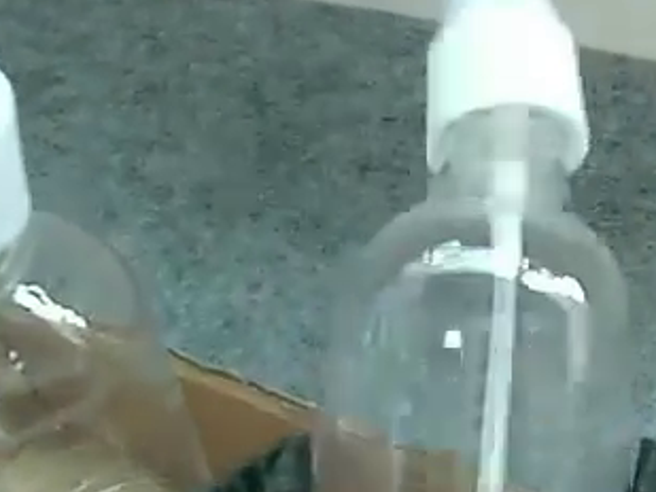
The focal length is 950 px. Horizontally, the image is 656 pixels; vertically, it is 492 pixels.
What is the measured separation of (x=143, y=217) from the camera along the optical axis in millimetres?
262

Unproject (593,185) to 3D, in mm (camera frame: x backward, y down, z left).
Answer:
(-261, -17, -74)

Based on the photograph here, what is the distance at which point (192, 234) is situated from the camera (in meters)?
0.258

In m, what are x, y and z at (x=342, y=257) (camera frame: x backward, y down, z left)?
(-0.250, 0.003, -0.004)

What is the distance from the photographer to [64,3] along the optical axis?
1.063 feet

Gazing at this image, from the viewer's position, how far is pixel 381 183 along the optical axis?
0.266 m

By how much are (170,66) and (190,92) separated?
14mm

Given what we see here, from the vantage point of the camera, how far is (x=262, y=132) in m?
0.281

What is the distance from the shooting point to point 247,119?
0.285m

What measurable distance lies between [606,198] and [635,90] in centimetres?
4.7

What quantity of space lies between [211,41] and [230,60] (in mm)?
11

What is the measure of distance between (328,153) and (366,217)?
0.027m

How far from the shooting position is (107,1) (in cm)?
32.4

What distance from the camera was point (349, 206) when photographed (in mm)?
261

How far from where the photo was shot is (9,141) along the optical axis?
0.355 ft

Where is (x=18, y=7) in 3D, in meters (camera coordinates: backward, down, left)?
(-0.324, -0.077, 0.099)
